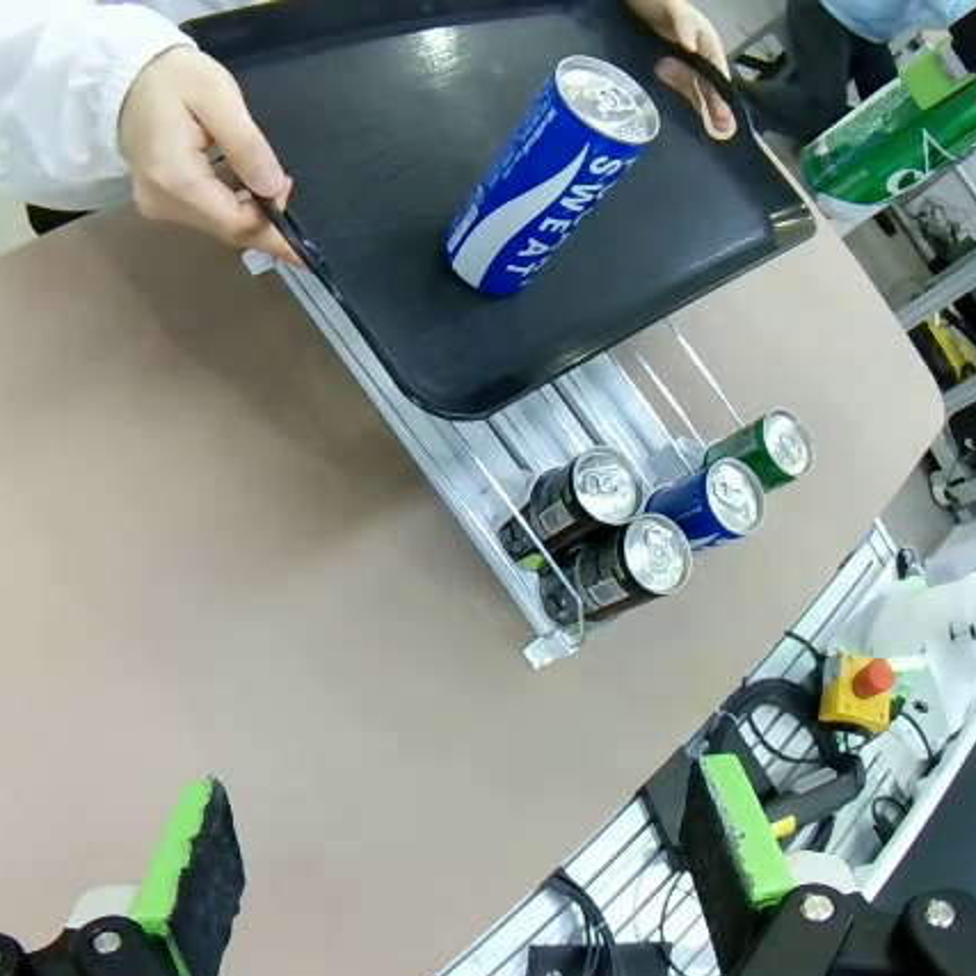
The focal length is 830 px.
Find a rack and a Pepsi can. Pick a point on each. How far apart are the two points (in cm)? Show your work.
Rack: at (481, 467), depth ≈ 60.3 cm
Pepsi can: at (714, 504), depth ≈ 50.2 cm
Offset across the image ≈ 14.4 cm
Depth offset = 60.3 - 50.2 = 10.1 cm
Straight-line distance = √(offset across the image² + depth offset²) = √(14.4² + 10.1²) = 17.6 cm
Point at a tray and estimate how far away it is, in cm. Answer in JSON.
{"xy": [385, 101], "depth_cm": 47.2}
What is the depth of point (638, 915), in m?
0.724
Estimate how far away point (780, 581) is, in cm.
69.2
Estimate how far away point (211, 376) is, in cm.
56.8
